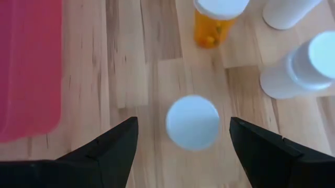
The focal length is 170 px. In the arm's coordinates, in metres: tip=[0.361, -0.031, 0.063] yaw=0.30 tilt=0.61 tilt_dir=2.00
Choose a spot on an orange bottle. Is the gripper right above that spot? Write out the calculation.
Orange bottle: pixel (217, 21)
Going straight down, the gripper lands at: (186, 123)
Gap right in the picture ≈ 0.027 m
Gap up in the picture ≈ 0.085 m
Picture right, in the arm's axes = (cos(yaw), sin(yaw)) = (cos(0.30), sin(0.30)) = (0.955, 0.296)
Picture up, in the arm's axes = (-sin(yaw), cos(yaw)) = (-0.296, 0.955)
Move = gap right * picture right + gap up * picture up = 0.027 * (0.955, 0.296) + 0.085 * (-0.296, 0.955) = (0.001, 0.089) m
Goal = tip + move = (0.361, -0.031) + (0.001, 0.089) = (0.362, 0.058) m
Distance to move = sqrt(0.001^2 + 0.089^2) = 0.089 m
Lined up (within 0.02 m)? 0.089 >= 0.02, so no
